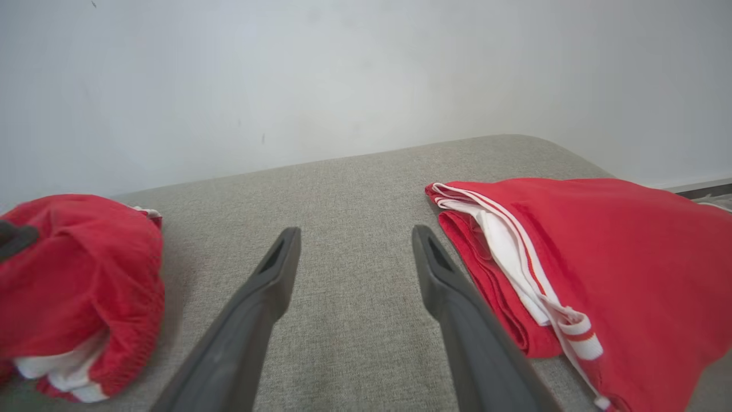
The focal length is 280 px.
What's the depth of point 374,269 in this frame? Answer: About 20.2 cm
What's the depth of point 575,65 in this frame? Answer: About 50.2 cm
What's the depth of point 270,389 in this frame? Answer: About 14.6 cm
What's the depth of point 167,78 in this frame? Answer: About 45.2 cm
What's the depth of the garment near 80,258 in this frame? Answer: About 14.8 cm
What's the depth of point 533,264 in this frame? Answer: About 16.8 cm
